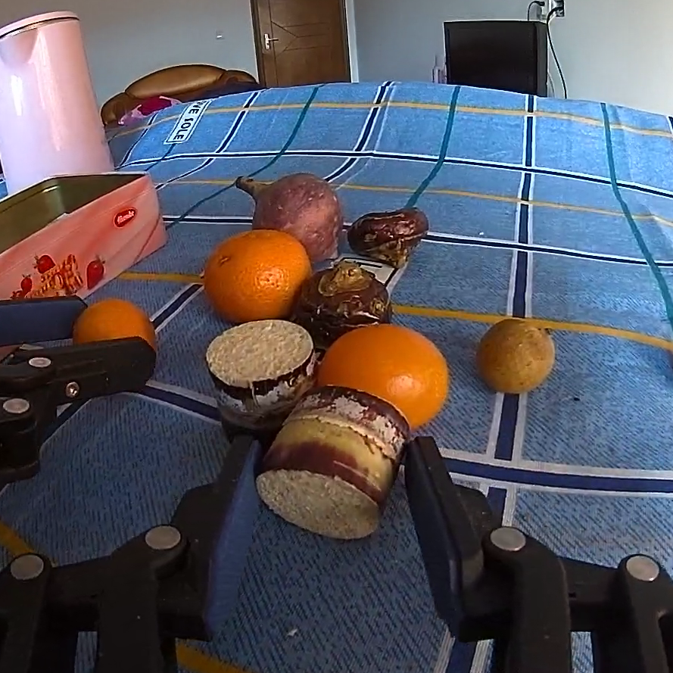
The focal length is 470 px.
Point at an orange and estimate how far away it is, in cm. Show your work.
Position in the image: (394, 362)
Opposite edges: (333, 342), (447, 395)
Span in the image = √((447 - 333)² + (395 - 342)²) = 126 px
Actual span ≈ 3.7 cm
Depth = focal length × actual span / span in the image = 470 × 3.7 / 126 = 13.8 cm
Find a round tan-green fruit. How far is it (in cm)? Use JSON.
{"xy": [515, 356], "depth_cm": 14.3}
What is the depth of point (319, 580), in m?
0.105
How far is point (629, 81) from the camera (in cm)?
108.1
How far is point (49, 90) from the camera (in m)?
0.379
